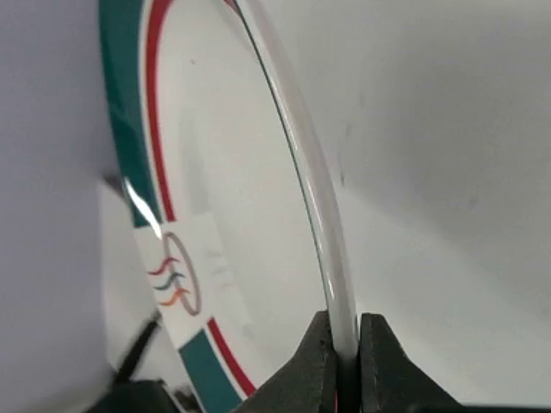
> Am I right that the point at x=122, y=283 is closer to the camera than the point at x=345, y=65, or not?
no
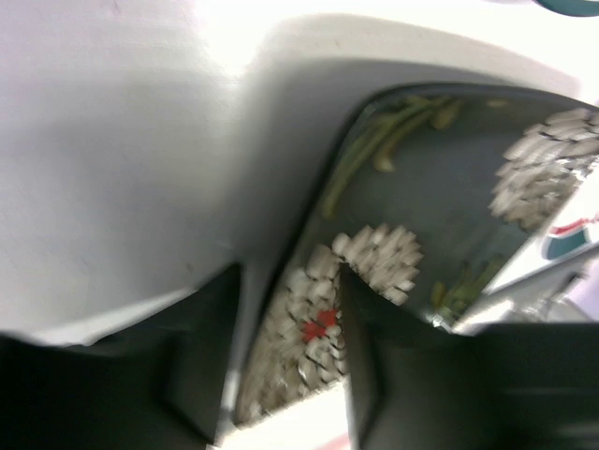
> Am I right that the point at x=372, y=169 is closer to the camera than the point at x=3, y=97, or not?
no
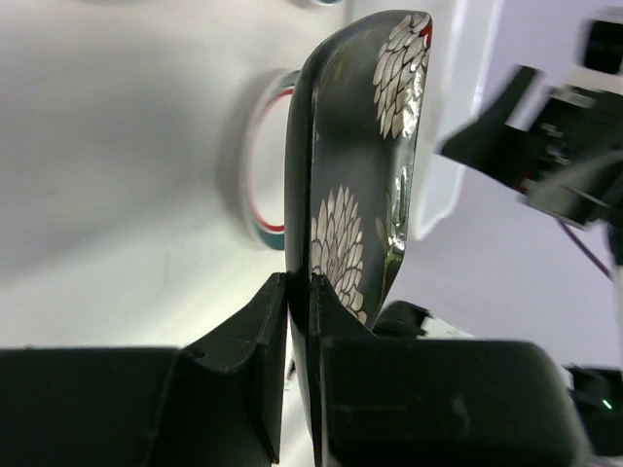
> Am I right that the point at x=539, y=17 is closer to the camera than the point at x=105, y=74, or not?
no
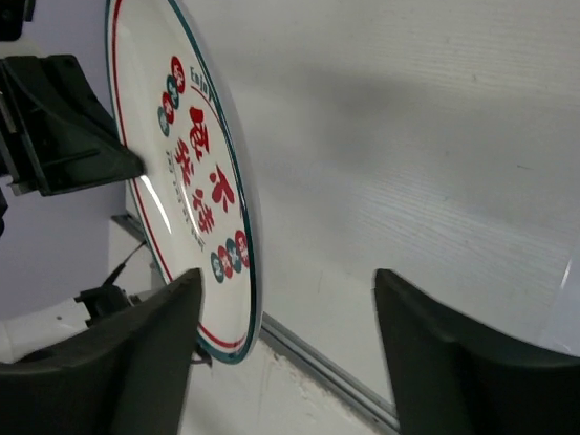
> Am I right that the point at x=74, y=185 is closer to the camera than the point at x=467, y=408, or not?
no
